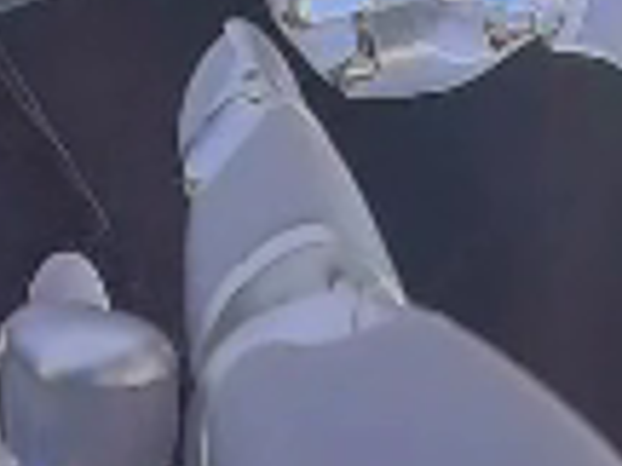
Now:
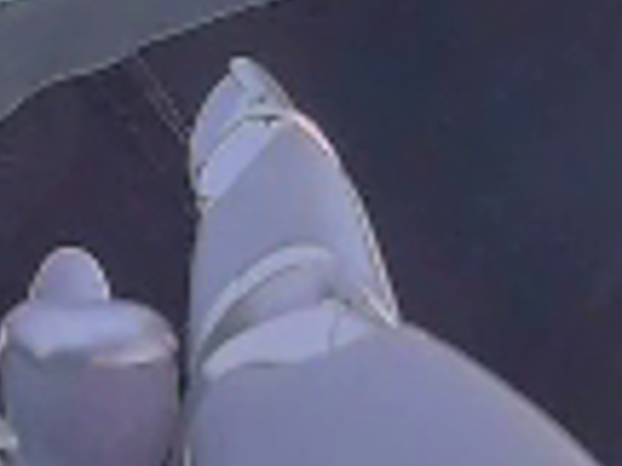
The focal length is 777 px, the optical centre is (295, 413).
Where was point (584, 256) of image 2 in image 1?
[427, 239]
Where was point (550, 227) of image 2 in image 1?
[394, 209]
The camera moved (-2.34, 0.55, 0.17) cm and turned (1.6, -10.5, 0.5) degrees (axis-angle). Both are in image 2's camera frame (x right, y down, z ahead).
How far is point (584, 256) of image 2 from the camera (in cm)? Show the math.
Match in image 1: (427, 239)
Lens distortion: too large to triangulate
Estimated depth ≈ 100.8 cm
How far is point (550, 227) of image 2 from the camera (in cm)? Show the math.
Match in image 1: (394, 209)
Lens distortion: too large to triangulate
Estimated depth ≈ 101.1 cm
